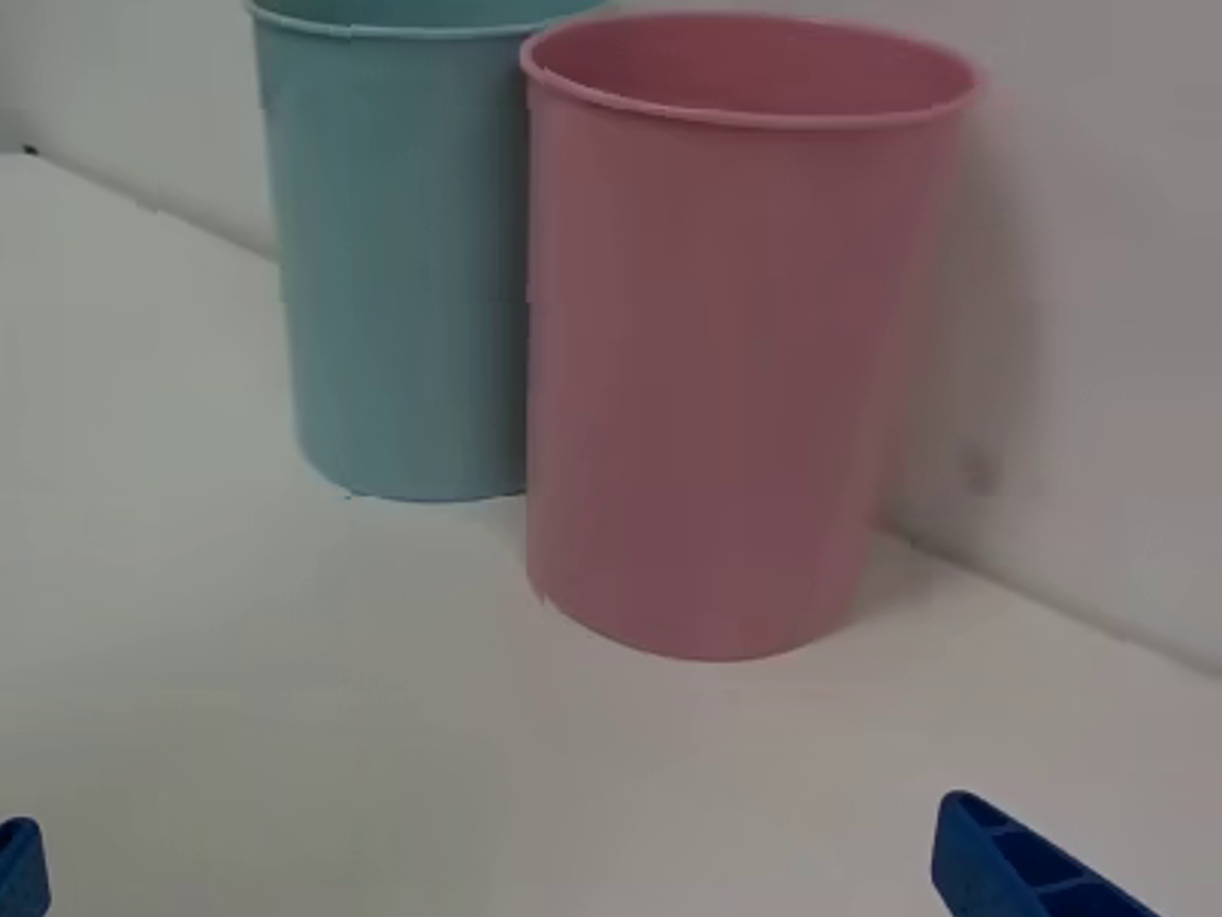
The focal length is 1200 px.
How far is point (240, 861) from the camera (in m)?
0.40
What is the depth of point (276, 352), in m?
0.72
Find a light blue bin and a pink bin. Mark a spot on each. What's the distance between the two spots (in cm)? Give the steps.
Light blue bin: at (406, 228), depth ≈ 50.3 cm
Pink bin: at (733, 328), depth ≈ 40.3 cm
Offset across the image ≈ 13.0 cm
Depth offset = 50.3 - 40.3 = 10.0 cm
Straight-line distance = sqrt(offset across the image^2 + depth offset^2) = sqrt(13.0^2 + 10.0^2) = 16.4 cm
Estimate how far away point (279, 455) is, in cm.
61.9
